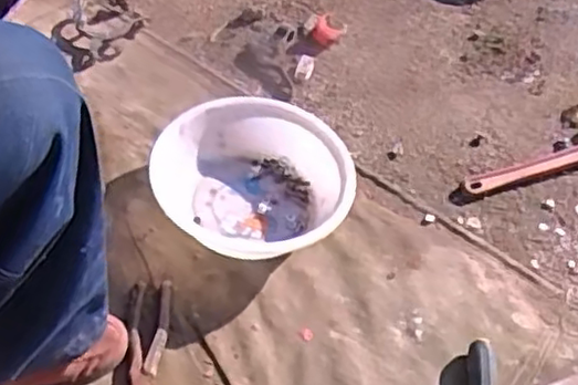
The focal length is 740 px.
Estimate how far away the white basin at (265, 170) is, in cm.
98.4
